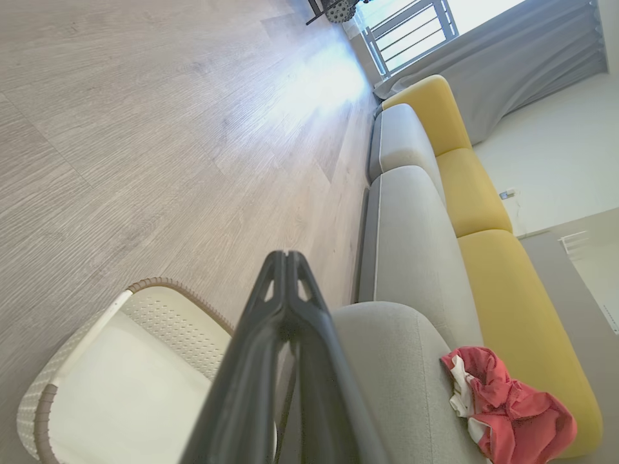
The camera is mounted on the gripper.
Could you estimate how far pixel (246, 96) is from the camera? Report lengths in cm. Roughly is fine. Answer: around 105 cm
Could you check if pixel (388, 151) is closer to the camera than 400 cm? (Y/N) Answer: Y
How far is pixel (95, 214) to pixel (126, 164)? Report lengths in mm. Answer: around 129 mm
